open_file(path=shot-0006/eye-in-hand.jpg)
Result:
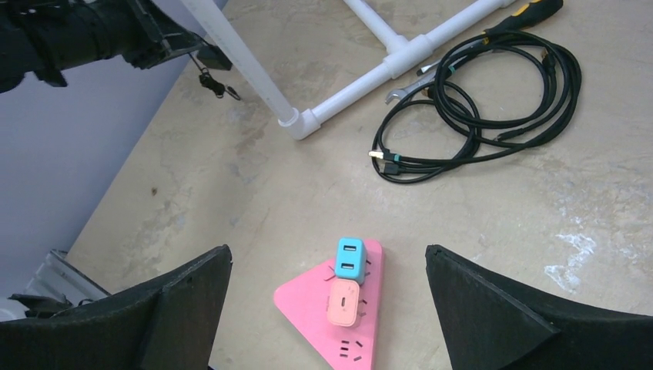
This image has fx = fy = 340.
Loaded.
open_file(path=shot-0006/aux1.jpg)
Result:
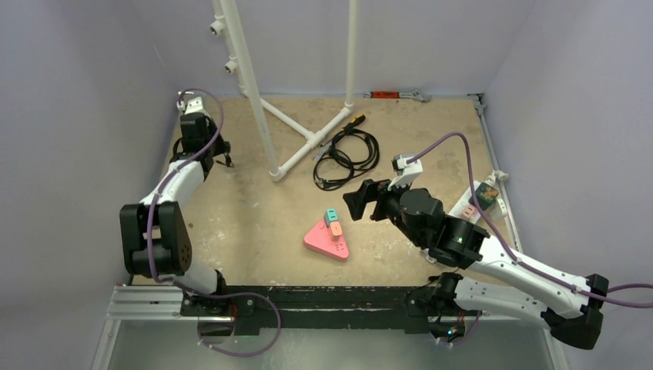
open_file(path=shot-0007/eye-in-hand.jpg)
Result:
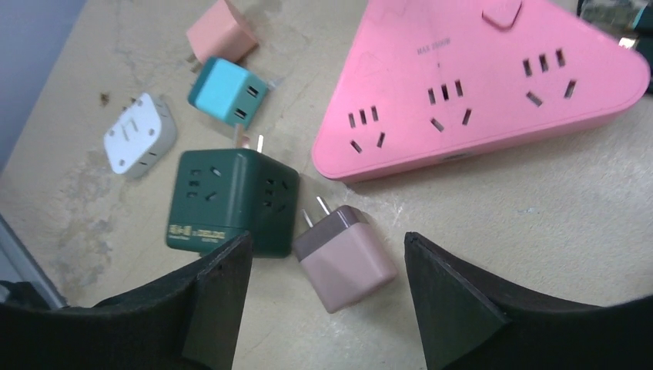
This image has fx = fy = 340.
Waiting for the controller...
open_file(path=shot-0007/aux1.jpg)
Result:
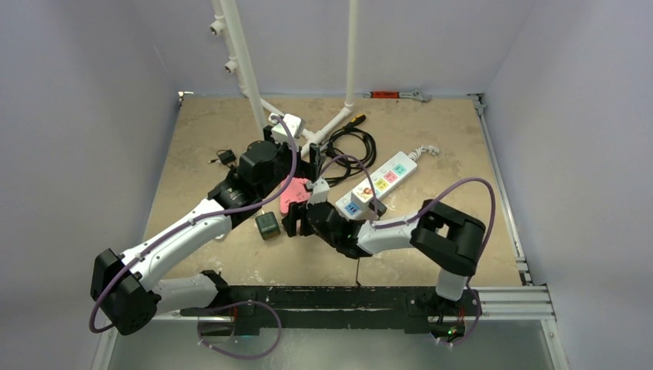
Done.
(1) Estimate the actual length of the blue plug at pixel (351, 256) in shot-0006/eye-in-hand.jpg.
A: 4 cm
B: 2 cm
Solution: A: 4 cm
